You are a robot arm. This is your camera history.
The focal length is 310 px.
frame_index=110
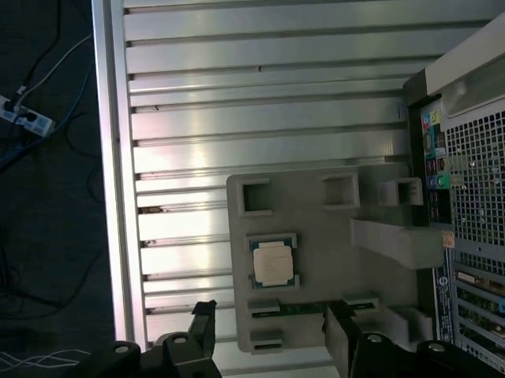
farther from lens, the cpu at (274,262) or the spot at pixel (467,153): cpu at (274,262)
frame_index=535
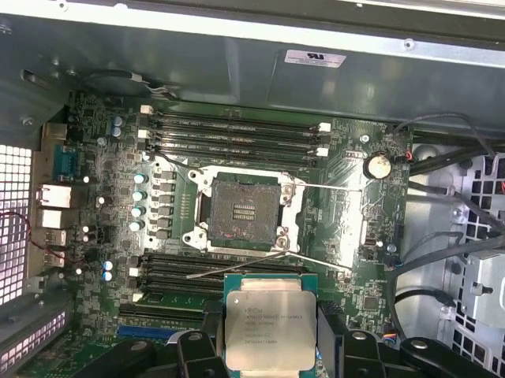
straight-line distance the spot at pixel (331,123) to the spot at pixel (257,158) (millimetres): 74
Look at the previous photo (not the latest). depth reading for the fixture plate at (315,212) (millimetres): 364
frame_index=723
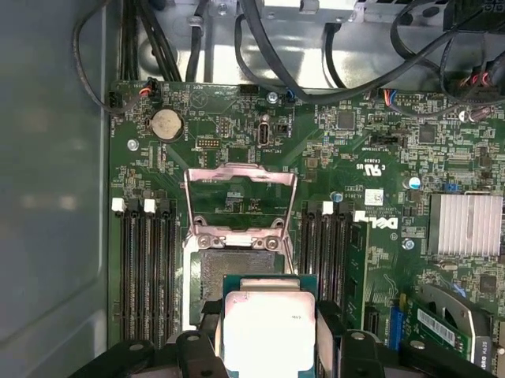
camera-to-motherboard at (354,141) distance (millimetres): 221
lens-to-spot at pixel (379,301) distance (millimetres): 227
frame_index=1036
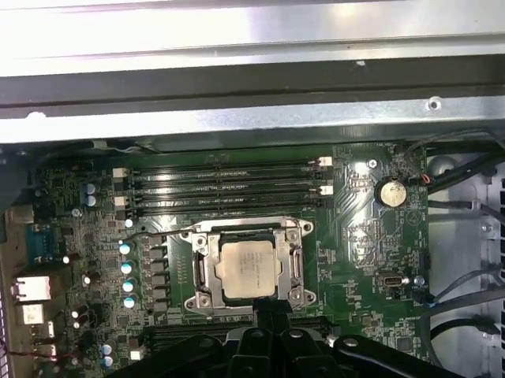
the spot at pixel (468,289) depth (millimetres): 266
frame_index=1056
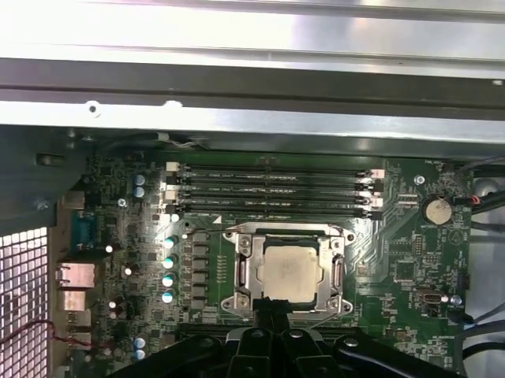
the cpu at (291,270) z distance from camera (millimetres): 238
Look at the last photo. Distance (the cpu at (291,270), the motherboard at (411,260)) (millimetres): 98
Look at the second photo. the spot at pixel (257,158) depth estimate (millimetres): 273
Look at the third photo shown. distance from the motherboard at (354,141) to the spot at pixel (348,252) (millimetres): 78
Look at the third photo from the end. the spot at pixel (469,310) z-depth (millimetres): 160
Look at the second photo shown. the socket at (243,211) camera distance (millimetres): 273
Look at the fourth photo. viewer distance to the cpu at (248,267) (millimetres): 238
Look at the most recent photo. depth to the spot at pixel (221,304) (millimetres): 246
